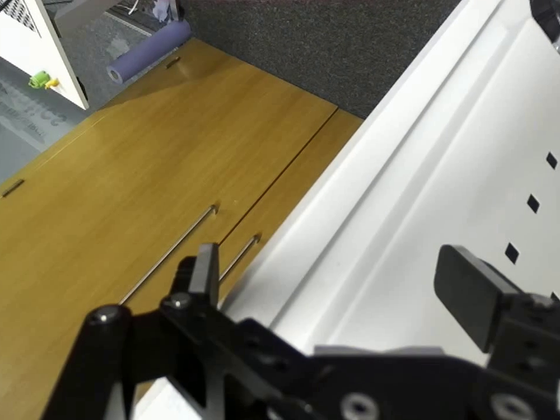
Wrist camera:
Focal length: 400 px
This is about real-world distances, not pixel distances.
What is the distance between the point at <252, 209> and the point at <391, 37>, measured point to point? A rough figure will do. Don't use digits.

eighty-two centimetres

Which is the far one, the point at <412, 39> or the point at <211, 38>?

the point at <211, 38>

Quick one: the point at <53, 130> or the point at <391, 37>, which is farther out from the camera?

the point at <53, 130>

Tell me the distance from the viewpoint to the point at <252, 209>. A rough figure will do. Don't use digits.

one hundred fifty-seven centimetres

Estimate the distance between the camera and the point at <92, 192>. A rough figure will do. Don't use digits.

one hundred fifty-seven centimetres

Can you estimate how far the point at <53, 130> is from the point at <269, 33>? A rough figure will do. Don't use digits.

one hundred seventeen centimetres

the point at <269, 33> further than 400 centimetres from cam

no

